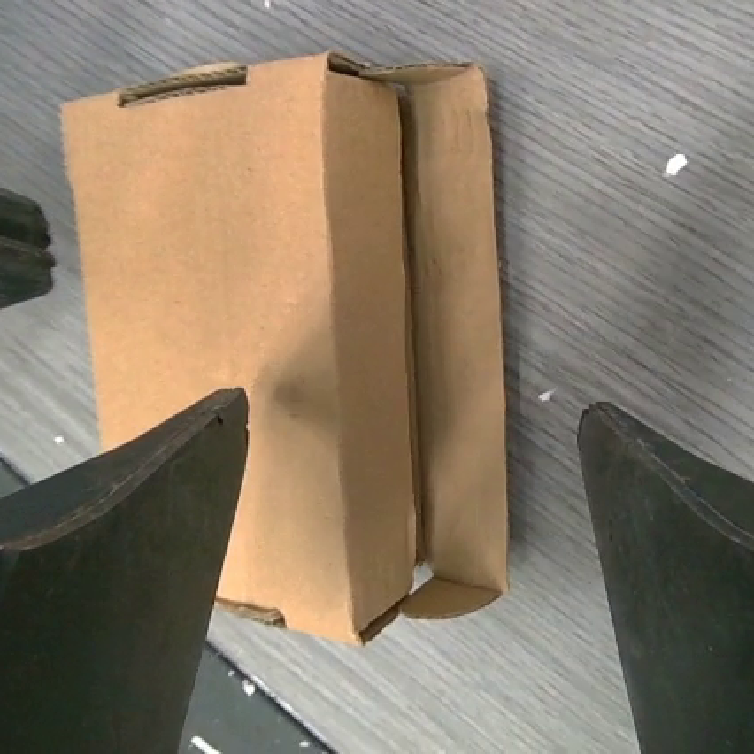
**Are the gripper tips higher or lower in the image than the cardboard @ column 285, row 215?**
lower

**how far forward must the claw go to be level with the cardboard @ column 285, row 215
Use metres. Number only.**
0.032

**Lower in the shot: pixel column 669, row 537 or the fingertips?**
pixel column 669, row 537

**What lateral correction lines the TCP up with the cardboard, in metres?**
0.027 to the left

